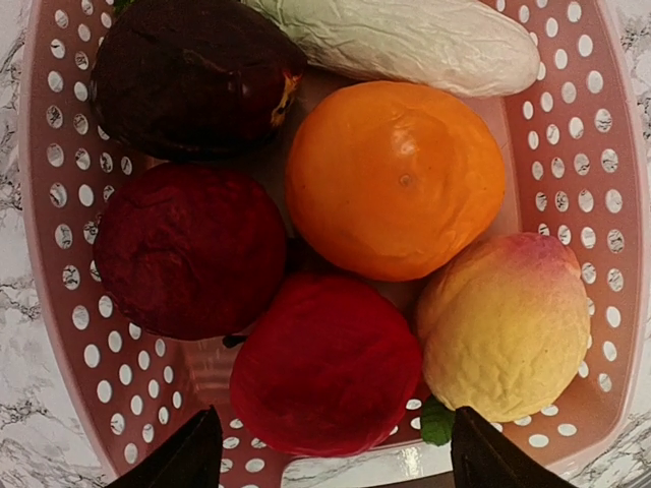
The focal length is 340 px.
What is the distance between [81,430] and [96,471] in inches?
1.65

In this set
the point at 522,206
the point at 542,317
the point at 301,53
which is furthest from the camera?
the point at 522,206

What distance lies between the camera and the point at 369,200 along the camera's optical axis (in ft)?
0.345

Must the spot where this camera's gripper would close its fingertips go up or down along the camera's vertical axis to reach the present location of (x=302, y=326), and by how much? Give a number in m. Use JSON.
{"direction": "up", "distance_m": 0.029}

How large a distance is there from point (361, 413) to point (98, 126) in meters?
0.152

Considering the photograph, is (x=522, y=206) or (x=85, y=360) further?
(x=522, y=206)

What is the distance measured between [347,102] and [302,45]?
0.130 ft

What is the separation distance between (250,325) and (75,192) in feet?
0.278

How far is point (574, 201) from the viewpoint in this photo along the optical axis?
0.387 feet

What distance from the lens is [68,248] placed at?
9.8 cm

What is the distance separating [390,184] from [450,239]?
0.028 metres

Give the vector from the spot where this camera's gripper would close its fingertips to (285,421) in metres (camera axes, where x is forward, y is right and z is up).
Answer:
(0.006, -0.016, -0.001)

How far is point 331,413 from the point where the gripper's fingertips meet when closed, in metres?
0.006

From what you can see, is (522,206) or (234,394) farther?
(522,206)

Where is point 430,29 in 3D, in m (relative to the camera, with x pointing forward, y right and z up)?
(0.105, 0.036, 0.081)

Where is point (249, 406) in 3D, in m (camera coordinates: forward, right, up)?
(0.103, -0.027, -0.051)

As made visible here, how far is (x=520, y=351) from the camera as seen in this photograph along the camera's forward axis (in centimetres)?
9.6

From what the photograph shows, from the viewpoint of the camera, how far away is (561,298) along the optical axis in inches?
3.79

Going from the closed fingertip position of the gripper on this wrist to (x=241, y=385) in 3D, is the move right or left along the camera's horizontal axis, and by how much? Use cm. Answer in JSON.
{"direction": "left", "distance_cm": 3.1}

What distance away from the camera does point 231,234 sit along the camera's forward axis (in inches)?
4.10

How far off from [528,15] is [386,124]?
0.098m

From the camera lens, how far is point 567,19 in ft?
0.301

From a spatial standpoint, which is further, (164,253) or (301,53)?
(301,53)

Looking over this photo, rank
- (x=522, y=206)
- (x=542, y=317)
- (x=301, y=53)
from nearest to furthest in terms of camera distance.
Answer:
(x=542, y=317), (x=301, y=53), (x=522, y=206)

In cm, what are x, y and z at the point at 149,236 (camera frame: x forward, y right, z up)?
(9.4, -5.5, 0.4)

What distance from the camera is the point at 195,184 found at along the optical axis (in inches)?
4.04

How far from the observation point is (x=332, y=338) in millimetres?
104
